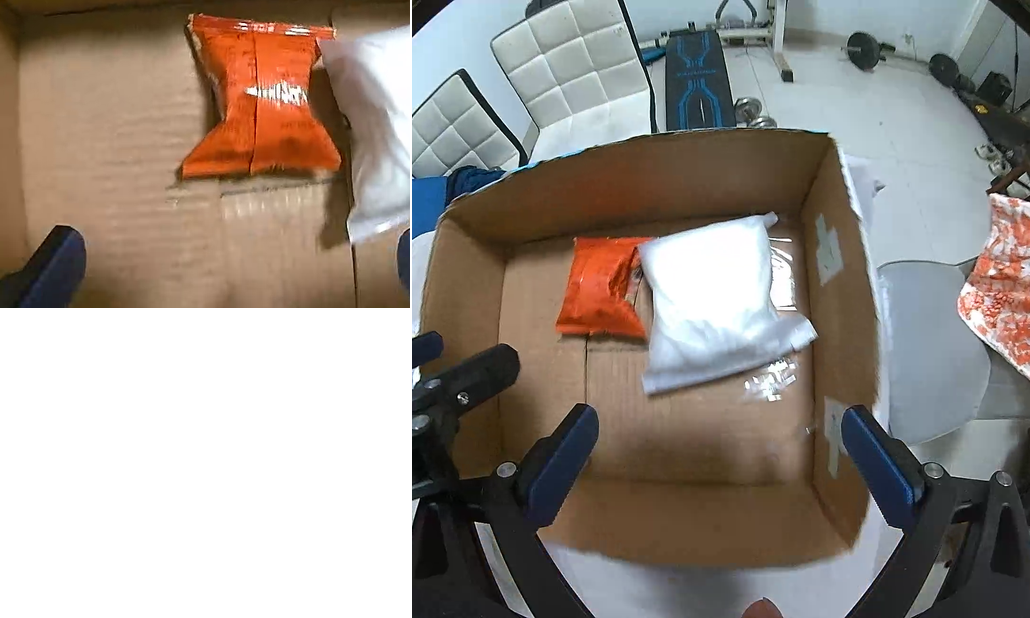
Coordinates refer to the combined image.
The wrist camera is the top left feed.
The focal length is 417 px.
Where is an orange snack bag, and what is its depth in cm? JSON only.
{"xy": [258, 108], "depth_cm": 20.9}
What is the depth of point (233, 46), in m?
0.22
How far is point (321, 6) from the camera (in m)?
0.26
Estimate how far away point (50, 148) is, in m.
0.23
